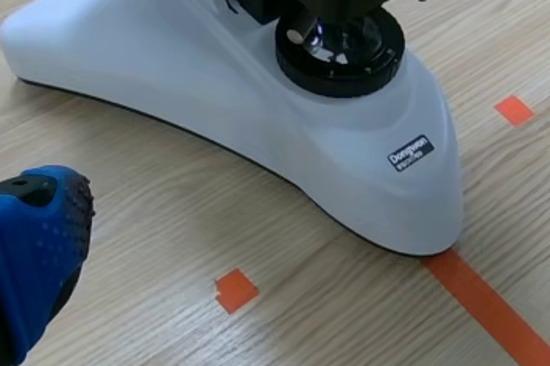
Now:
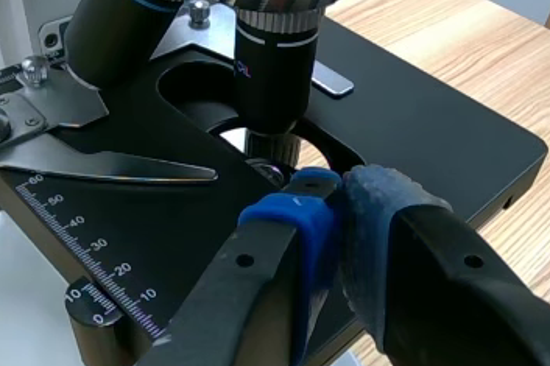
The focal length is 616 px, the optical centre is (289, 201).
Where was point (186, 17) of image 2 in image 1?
out of view
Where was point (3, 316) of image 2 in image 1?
[143, 38]
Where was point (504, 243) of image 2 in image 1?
out of view
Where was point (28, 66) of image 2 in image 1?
out of view
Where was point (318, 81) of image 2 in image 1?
out of view
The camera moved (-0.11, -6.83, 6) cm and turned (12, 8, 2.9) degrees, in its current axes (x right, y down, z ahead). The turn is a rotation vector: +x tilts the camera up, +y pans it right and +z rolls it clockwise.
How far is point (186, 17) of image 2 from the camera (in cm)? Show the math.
Match in image 1: out of view, so can't triangulate
Depth ≈ 22.5 cm
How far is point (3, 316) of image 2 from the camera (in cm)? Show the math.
Match in image 1: (143, 38)
Lens distortion: small
Without the rotation = (143, 38) rotated by (-12, -8, -2.9) degrees = (49, 176)
Shift in y = 176 − 316 = -140 px
Pixels from centre = 176 − 201 = -25 px
Depth = (focal length × move down − pixels from centre × move ahead) / shift = (616 × (-6.83) − (-25) × 6) / (-140) = (-4207.28 − (-150)) / (-140) = -4057.28 / (-140) = 29.0 cm
